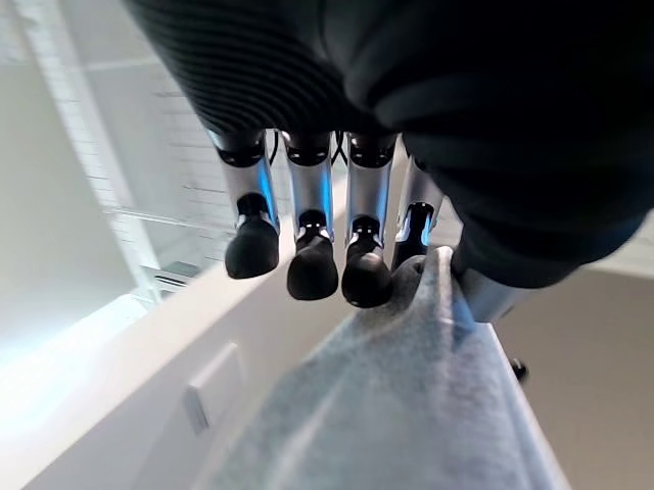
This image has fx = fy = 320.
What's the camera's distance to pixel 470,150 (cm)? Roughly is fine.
6

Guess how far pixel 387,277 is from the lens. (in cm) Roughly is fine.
12

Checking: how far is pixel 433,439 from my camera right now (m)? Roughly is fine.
0.08

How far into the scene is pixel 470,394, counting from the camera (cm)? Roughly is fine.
8

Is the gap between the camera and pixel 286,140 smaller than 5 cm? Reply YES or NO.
NO

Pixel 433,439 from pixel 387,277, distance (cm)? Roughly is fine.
6

